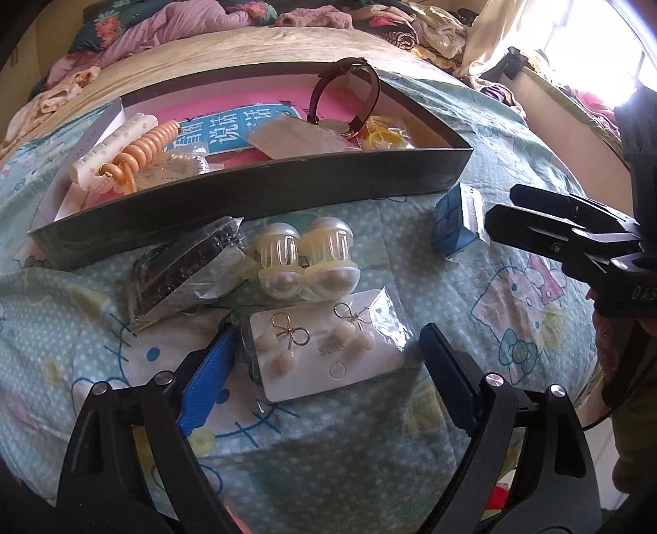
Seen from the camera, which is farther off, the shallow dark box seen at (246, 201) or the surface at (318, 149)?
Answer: The surface at (318, 149) is the more distant one.
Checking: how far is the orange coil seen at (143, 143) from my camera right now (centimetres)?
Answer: Its depth is about 10.7 cm.
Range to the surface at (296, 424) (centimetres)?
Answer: Looks like 9.0 cm.
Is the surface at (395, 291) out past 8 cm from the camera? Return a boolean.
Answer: True
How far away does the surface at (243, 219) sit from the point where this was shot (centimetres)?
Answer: Close to 13.3 cm.
